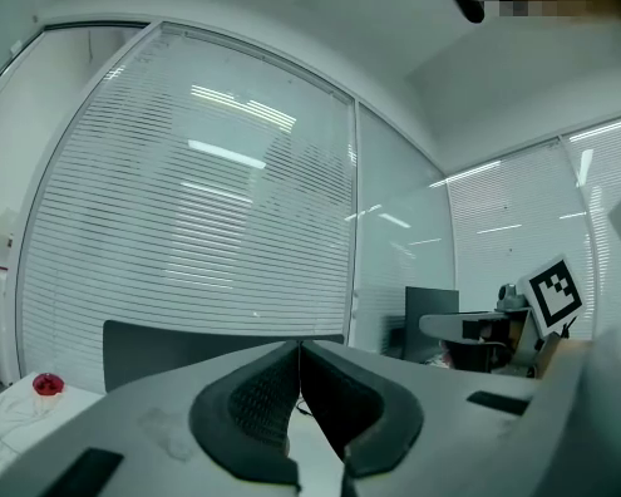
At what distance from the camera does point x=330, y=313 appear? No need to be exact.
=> Roughly 74 cm.
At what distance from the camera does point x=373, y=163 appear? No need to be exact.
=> Roughly 101 cm.
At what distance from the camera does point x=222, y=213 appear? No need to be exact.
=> Roughly 56 cm.
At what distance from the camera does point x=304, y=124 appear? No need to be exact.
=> Roughly 79 cm.
